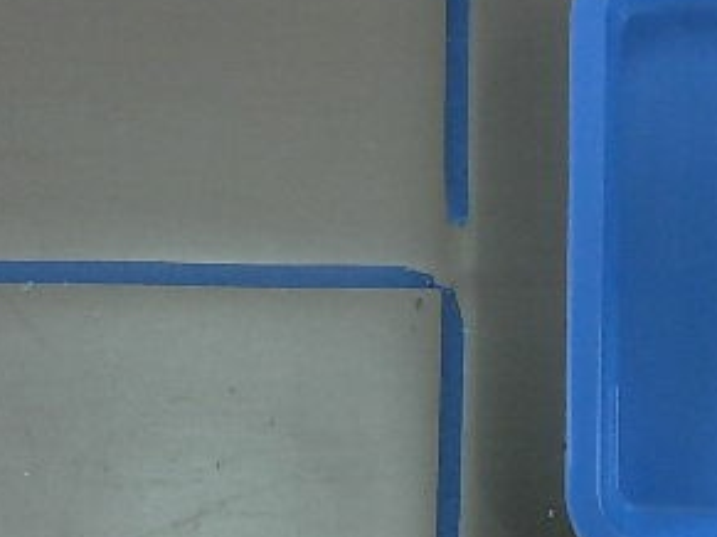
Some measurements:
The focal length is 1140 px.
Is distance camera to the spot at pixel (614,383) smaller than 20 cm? No.
